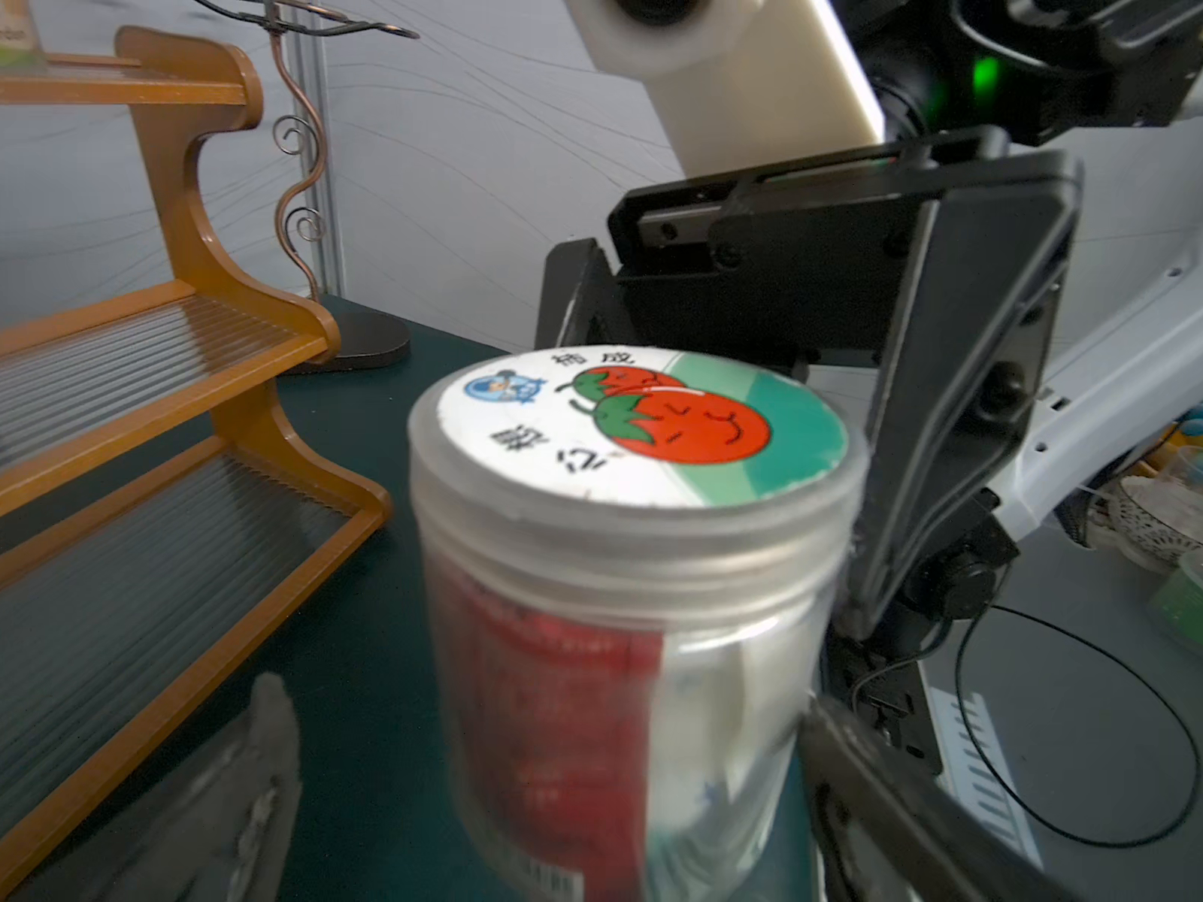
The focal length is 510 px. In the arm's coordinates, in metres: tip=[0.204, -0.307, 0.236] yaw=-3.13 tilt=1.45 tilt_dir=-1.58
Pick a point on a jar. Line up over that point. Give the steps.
Jar: at (640, 486)
Going straight down, the gripper lands at: (550, 721)
Offset right in the picture ≈ 0.005 m
Offset up in the picture ≈ -0.001 m
Picture right, in the arm's axes = (cos(yaw), sin(yaw)) = (cos(-3.13), sin(-3.13)) = (-1.000, -0.012)
Picture up, in the arm's axes = (-sin(yaw), cos(yaw)) = (0.012, -1.000)
Move = offset right · picture right + offset up · picture up = 0.005 · (-1.000, -0.012) + (-0.001) · (0.012, -1.000) = (-0.005, 0.001) m
Goal = tip + move = (0.204, -0.307) + (-0.005, 0.001) = (0.199, -0.306) m
Length of the move = √((-0.005)² + 0.001²) = 0.005 m
Already lined up (within 0.02 m)? 0.005 < 0.02, so yes
